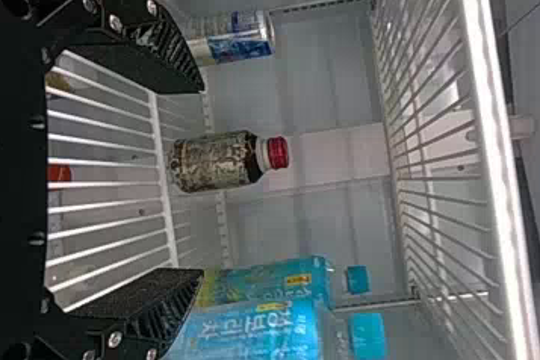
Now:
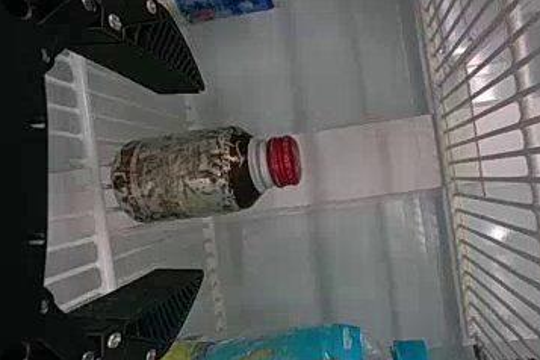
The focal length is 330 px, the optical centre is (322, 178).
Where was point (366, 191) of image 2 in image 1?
[336, 177]
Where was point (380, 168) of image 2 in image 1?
[346, 160]
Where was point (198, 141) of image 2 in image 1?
[225, 139]
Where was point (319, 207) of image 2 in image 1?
[303, 190]
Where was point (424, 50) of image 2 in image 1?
[378, 76]
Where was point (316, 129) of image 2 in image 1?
[301, 132]
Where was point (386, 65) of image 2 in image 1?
[352, 86]
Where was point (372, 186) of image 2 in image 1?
[341, 174]
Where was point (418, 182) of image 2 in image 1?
[373, 170]
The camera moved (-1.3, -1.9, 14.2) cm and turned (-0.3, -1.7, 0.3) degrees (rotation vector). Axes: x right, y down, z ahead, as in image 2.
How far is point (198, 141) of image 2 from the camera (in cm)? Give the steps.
In image 1: (225, 139)
Lens distortion: small
With the camera's turn undone = (225, 139) rotated by (0.3, 1.7, -0.3) degrees = (235, 138)
Parallax in x = 235 - 198 = 37 px
Pixels from centre = 235 - 322 = -87 px
Depth = (focal length * move right - pixels from centre * move ahead) / parallax = (330 * (-1.3) - (-87) * 14.2) / 37 = (-429 - (-1235.4)) / 37 = 806.4 / 37 = 21.8 cm
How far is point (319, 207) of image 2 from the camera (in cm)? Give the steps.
In image 1: (303, 190)
Lens distortion: small
With the camera's turn undone = (303, 190) rotated by (0.3, 1.7, -0.3) degrees = (313, 188)
Parallax in y = 188 - 207 = -19 px
Pixels from centre = 188 - 178 = 10 px
Depth = (focal length * move down - pixels from centre * move ahead) / parallax = (330 * (-1.9) - 10 * 14.2) / (-19) = (-627 - 142) / (-19) = -769 / (-19) = 40.5 cm
